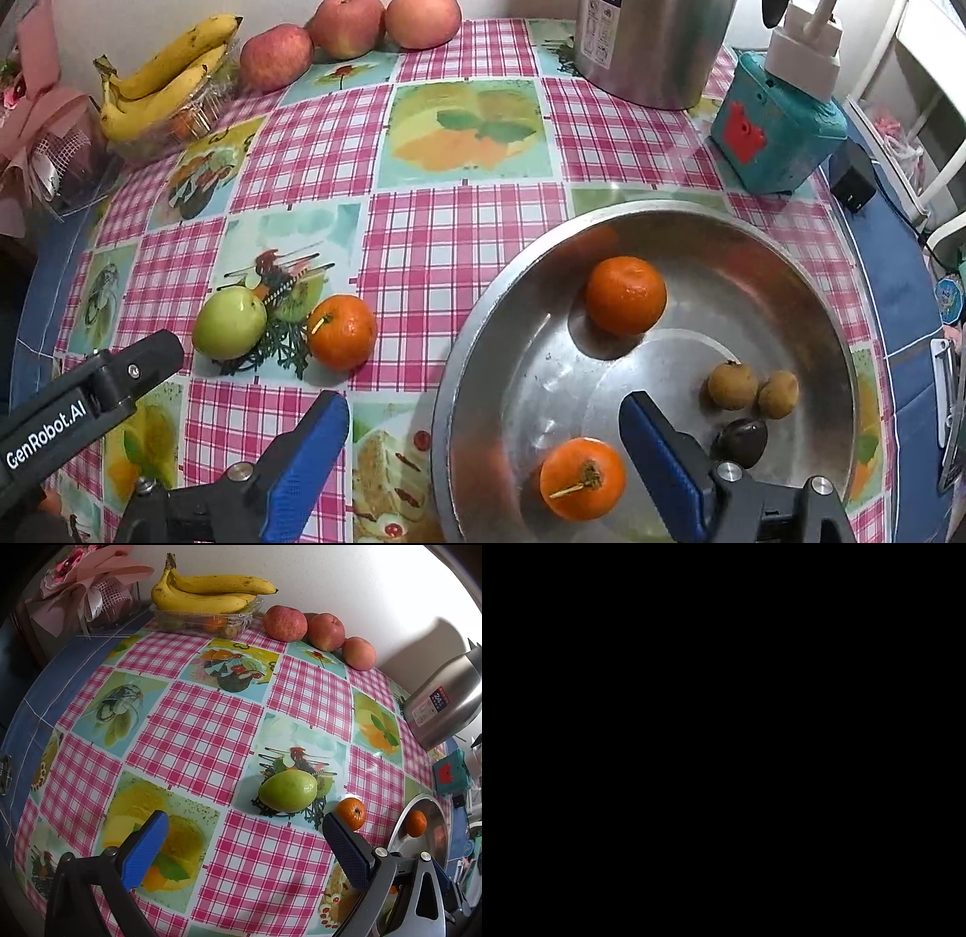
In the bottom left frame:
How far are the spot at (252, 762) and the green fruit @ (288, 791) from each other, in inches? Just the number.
2.2

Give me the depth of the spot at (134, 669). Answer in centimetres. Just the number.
22.1

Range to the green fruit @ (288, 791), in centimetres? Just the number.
15.2

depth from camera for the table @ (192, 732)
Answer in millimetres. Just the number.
197

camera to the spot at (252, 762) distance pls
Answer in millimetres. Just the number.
193

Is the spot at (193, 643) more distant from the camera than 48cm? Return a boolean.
False

